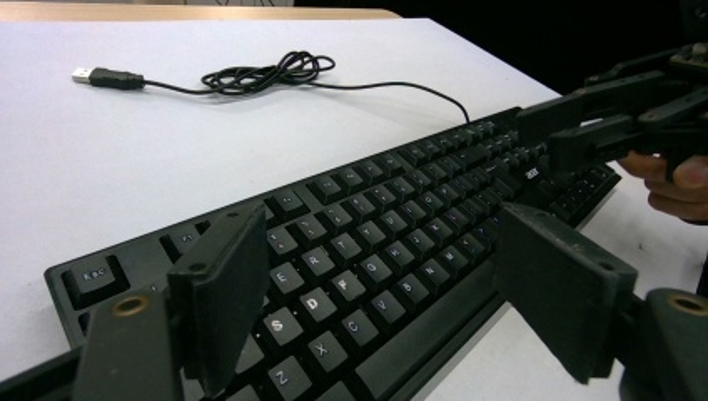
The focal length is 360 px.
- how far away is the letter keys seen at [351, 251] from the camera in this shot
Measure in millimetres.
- 190 mm.
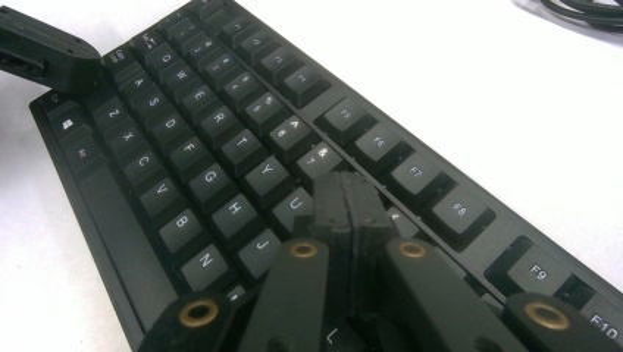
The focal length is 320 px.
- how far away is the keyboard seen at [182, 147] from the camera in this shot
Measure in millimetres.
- 138 mm.
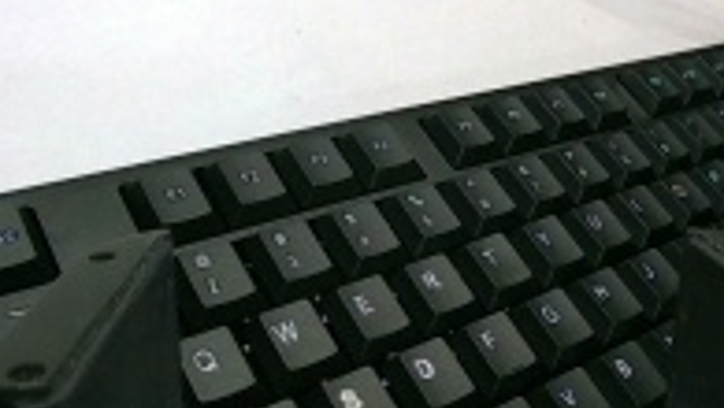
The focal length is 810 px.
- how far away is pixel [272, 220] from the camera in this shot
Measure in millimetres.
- 188 mm.
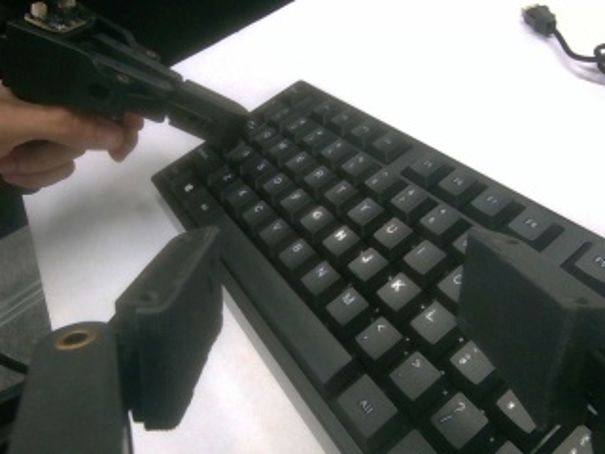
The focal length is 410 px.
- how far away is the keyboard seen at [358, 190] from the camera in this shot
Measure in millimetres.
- 206 mm.
